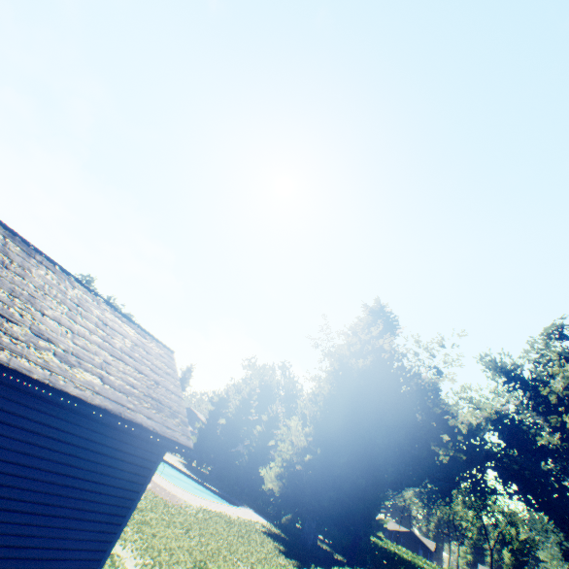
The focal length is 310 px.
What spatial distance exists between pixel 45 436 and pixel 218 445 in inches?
1731

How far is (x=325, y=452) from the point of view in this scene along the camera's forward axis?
90.6ft

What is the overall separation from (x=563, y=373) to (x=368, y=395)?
2694 cm

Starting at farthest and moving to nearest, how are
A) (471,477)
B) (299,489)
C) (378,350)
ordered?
(471,477)
(378,350)
(299,489)

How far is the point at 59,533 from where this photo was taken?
585cm

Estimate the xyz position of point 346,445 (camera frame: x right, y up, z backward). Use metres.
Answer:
(5.76, -15.05, -28.69)

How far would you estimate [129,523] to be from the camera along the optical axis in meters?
11.9

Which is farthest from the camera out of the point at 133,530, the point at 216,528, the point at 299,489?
the point at 299,489

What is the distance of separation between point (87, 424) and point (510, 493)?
45.5m

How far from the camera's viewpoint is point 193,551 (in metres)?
12.3

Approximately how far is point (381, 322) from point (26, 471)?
34701 mm

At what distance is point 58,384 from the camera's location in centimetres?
553

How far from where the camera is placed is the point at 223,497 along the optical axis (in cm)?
3147

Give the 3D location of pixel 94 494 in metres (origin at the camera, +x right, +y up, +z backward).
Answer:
(-3.95, -4.38, -6.36)

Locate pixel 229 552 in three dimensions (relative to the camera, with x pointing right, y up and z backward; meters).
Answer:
(-2.57, -12.59, -14.32)

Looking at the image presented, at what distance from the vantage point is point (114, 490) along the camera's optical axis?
670 cm

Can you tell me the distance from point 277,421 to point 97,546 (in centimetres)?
3951

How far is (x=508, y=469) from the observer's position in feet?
120

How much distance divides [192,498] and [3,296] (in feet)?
75.0

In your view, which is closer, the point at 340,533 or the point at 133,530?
the point at 133,530

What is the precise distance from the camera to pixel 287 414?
214ft

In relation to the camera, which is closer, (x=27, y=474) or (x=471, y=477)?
(x=27, y=474)

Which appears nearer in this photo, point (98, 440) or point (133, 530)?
point (98, 440)
